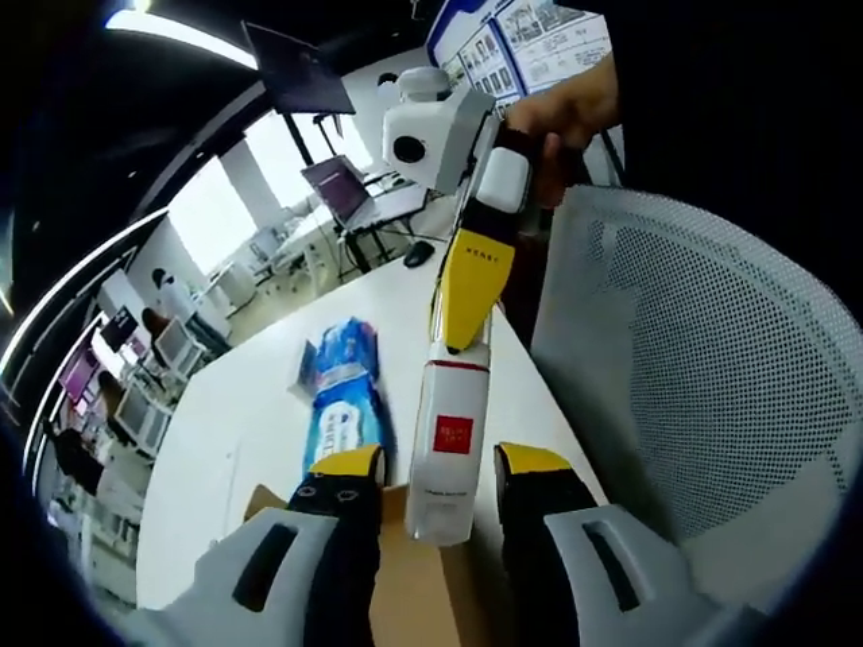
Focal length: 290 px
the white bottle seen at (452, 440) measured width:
0.026 m
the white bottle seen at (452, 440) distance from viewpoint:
0.104 m
